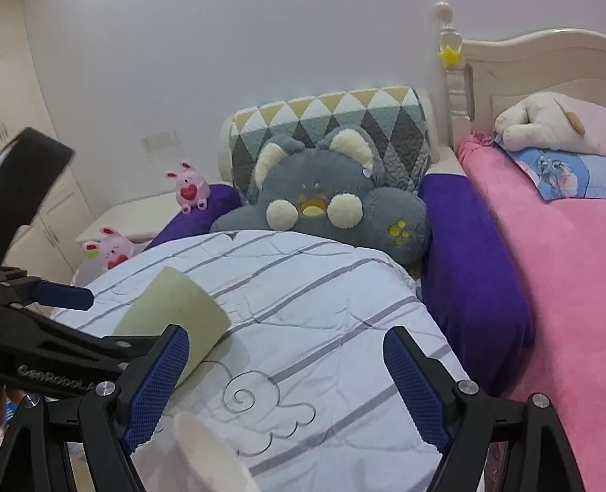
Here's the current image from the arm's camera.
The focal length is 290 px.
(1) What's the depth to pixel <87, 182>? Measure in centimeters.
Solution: 152
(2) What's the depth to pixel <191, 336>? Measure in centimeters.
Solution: 20
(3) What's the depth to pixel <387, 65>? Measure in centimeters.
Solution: 82
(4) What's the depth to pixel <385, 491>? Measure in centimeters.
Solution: 12
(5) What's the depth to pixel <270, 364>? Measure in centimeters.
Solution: 21
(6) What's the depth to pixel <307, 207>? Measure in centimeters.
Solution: 78
